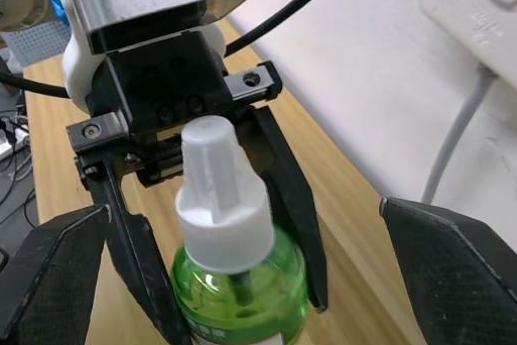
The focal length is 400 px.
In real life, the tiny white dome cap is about 0.042 m long.
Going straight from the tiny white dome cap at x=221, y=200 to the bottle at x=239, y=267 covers 0.020 m.
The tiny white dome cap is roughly 0.025 m across.
